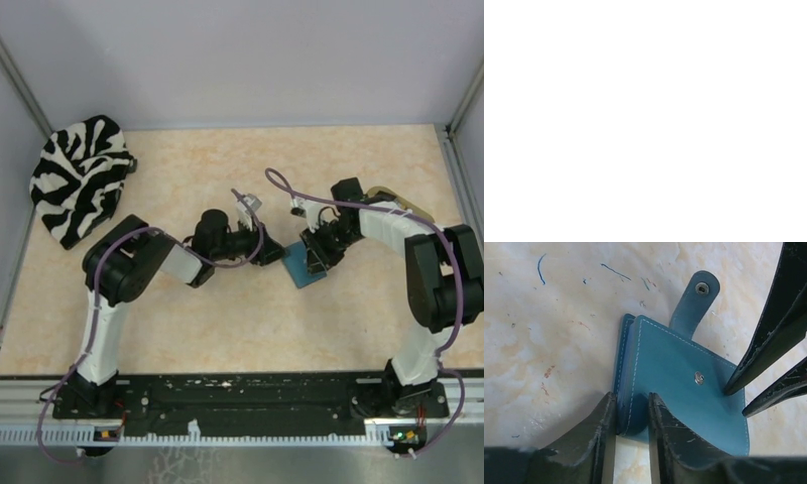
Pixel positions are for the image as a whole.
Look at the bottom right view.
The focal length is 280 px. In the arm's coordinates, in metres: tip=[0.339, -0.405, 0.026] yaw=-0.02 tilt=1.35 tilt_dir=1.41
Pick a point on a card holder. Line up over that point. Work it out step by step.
Card holder: pixel (677, 371)
Spot straight below the gripper: (632, 399)
Offset right in the image ≈ 0.032 m
Offset up in the image ≈ 0.023 m
Image right, in the arm's axes = (cos(yaw), sin(yaw)) = (cos(-0.02), sin(-0.02)) = (1.000, -0.020)
Image up, in the arm's axes = (-sin(yaw), cos(yaw)) = (0.020, 1.000)
Move = offset right × image right + offset up × image up = 0.032 × (1.000, -0.020) + 0.023 × (0.020, 1.000) = (0.032, 0.022) m
Target = tip + move = (0.339, -0.405) + (0.032, 0.022) = (0.371, -0.383) m
Length of the move = √(0.032² + 0.022²) = 0.039 m
Already lined up (within 0.02 m)? 0.039 ≥ 0.02, so no
